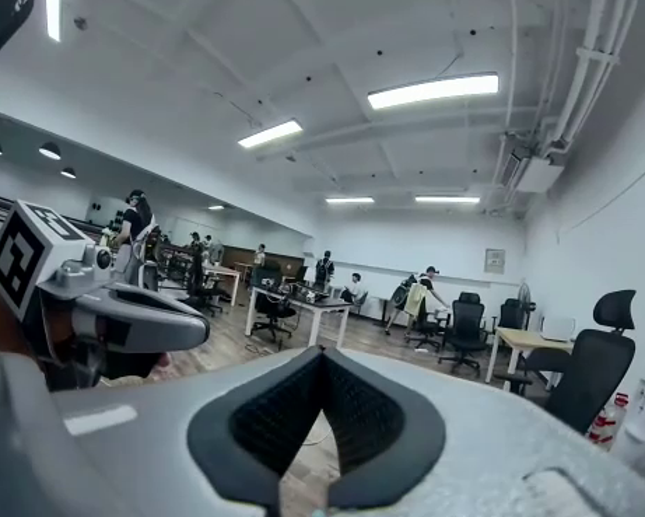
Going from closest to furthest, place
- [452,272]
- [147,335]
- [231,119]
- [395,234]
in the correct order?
[147,335]
[231,119]
[452,272]
[395,234]

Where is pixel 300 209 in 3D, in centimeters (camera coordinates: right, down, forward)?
(-65.6, -143.1, 604.9)

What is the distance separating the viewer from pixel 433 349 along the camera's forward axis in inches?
142.34

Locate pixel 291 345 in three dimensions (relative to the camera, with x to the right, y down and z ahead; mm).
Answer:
(-446, 1265, 2958)

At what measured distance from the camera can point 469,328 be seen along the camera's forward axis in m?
2.869

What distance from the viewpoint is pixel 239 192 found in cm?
445.0

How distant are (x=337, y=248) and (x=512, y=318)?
189.06 inches

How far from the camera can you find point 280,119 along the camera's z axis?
3331 mm

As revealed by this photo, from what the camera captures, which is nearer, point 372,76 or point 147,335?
point 147,335

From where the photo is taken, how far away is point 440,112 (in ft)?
7.445

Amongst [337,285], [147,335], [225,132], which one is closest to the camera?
[147,335]

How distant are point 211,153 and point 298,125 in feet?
8.008

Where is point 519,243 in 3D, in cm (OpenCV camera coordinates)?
(454.7, -30.3, 382.0)

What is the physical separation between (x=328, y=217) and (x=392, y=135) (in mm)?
4005

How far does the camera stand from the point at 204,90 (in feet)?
8.426

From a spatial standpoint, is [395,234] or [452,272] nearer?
[452,272]

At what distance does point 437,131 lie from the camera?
2488 millimetres

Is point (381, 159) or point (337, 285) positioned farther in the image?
point (337, 285)

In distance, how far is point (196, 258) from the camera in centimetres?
341.9

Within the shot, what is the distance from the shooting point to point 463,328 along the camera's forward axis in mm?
2915

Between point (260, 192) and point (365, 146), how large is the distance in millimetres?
2699

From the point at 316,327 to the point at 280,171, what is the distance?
424.5 centimetres

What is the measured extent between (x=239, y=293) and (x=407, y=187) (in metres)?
5.170
